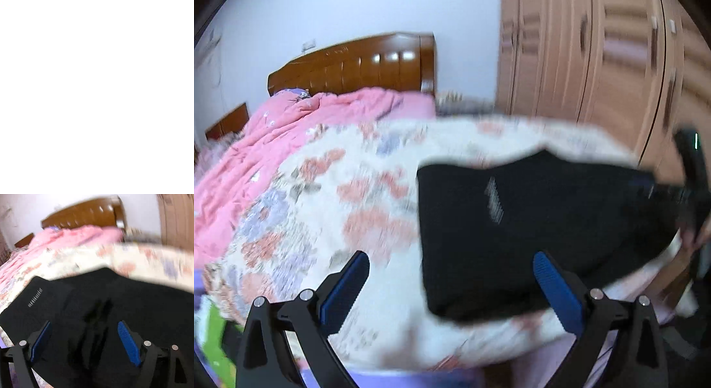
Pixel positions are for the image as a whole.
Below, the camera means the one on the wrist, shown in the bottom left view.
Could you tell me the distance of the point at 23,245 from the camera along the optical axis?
8.556 ft

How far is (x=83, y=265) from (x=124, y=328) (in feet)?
1.131

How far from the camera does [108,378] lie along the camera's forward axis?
0.115 meters

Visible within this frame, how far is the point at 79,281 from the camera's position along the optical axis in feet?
0.958

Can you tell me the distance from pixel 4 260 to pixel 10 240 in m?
0.865

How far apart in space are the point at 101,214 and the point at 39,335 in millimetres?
1807

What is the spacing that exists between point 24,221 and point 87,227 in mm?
2248

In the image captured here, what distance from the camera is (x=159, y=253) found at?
36.1cm

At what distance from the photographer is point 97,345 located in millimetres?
160

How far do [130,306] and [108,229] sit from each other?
4.796 ft

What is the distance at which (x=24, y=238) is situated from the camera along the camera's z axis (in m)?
2.396

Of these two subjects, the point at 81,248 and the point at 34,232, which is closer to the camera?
the point at 81,248

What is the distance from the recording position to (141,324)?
167 mm

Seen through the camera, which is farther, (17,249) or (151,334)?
(17,249)

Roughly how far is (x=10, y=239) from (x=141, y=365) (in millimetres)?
4702

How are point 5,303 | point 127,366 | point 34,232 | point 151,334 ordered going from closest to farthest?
point 127,366
point 151,334
point 5,303
point 34,232

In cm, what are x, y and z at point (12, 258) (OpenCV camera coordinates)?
(-265.9, -111.1, 239.0)

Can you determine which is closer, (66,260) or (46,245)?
(66,260)

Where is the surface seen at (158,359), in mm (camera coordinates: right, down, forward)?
(50, 51, 56)

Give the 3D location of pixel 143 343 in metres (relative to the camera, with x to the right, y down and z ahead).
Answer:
(0.038, 0.041, 0.069)

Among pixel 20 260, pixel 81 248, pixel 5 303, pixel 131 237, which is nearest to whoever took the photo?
pixel 5 303

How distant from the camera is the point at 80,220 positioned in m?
1.523

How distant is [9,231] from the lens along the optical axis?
2310 millimetres
